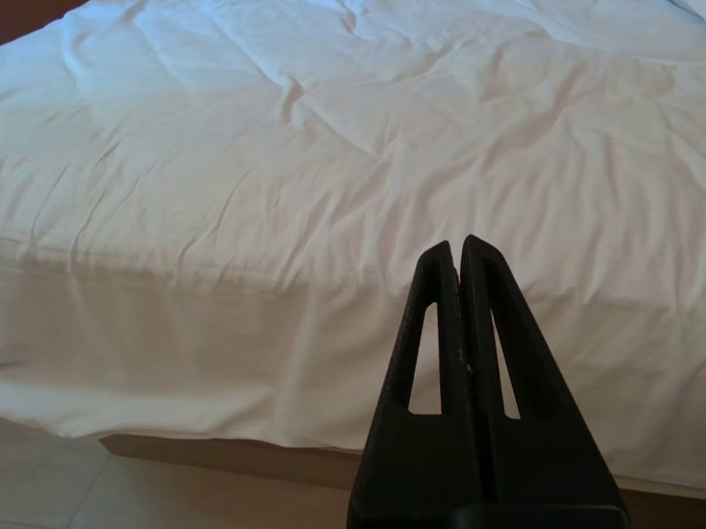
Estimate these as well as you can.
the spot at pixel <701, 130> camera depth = 490 mm.
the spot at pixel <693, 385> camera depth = 391 mm.
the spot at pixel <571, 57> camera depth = 655 mm.
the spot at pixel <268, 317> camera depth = 477 mm.
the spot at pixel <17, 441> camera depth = 1002 mm.
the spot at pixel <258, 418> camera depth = 573 mm.
